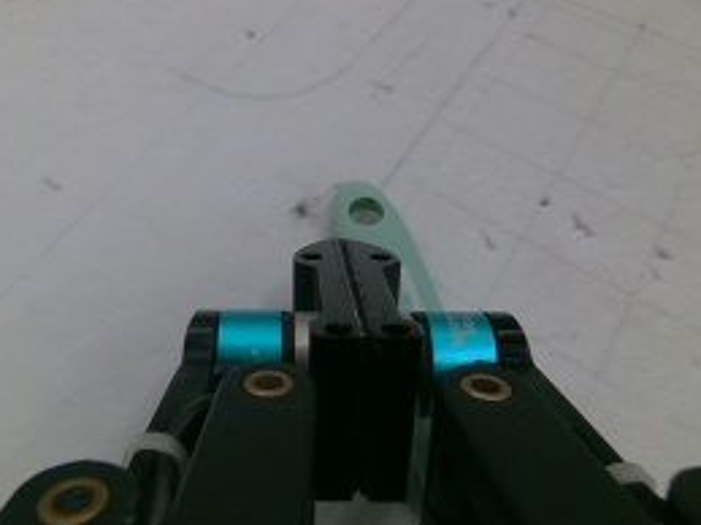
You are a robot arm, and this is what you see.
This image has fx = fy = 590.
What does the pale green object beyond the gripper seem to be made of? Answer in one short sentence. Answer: It seems to be made of plastic.
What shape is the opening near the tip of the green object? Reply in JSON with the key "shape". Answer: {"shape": "round"}
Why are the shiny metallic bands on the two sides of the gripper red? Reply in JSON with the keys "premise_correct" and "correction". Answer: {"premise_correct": false, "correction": "The shiny bands on the gripper are blue, not red."}
What's the z-distance of pixel [653, 152] from the camera (mm)? Answer: 142
